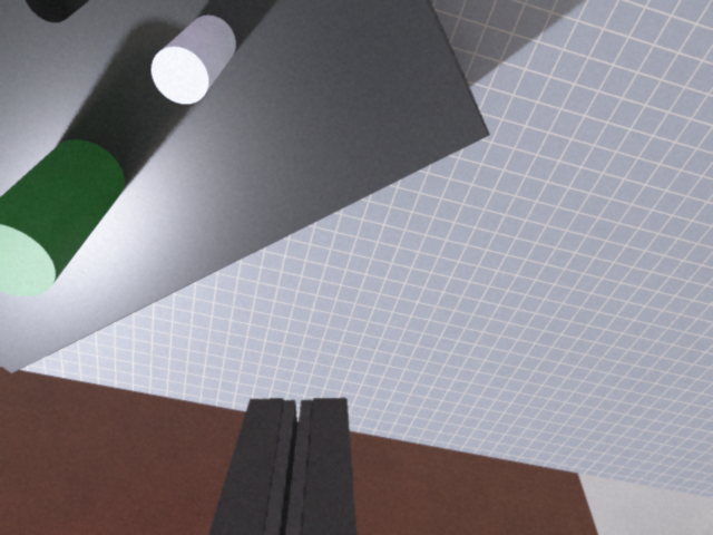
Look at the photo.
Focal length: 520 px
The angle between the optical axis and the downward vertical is 38 degrees.
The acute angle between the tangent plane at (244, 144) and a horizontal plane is 0 degrees.
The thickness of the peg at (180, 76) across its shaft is 1.1 centimeters.
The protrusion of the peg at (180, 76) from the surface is 2.6 centimeters.
